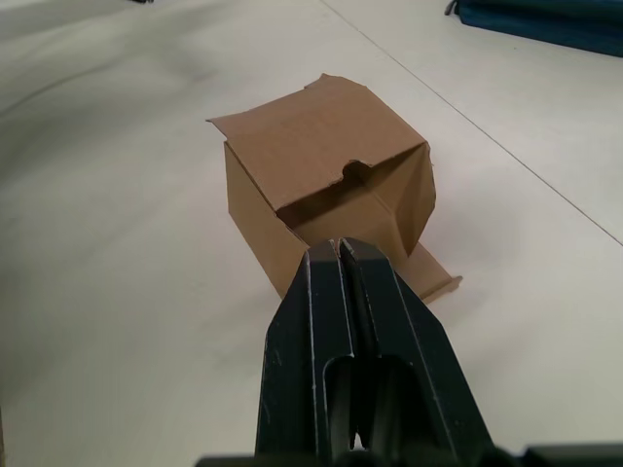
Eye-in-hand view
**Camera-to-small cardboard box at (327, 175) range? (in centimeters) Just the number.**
20.3

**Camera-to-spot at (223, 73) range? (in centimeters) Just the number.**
35.7

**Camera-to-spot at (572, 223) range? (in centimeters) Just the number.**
26.7

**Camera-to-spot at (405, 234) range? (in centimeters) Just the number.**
24.4

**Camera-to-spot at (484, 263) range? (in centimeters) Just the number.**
24.3

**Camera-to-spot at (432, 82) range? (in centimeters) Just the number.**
36.1

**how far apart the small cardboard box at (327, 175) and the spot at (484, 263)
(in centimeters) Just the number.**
12.0

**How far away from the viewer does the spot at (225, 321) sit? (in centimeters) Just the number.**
22.2

